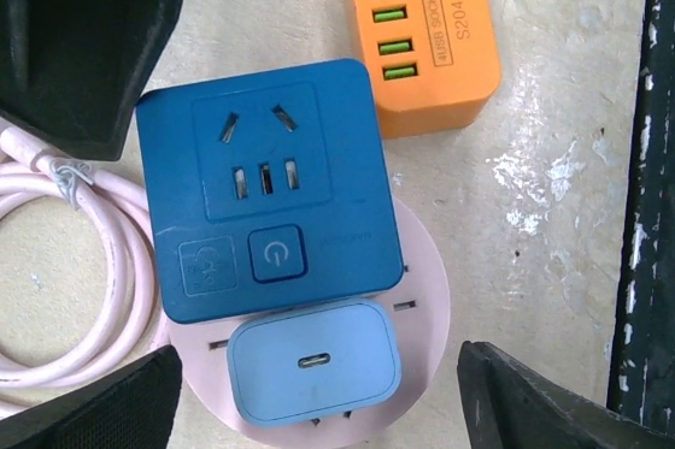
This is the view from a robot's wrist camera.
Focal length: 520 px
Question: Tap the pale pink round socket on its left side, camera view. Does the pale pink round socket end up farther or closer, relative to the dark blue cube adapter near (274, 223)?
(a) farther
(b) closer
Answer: a

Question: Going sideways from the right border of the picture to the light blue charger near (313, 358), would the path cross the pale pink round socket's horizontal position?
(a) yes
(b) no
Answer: a

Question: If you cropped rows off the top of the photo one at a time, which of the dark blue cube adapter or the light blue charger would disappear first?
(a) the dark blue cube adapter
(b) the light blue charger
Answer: a

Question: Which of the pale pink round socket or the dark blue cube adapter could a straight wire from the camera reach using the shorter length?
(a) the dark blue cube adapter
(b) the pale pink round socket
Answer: a

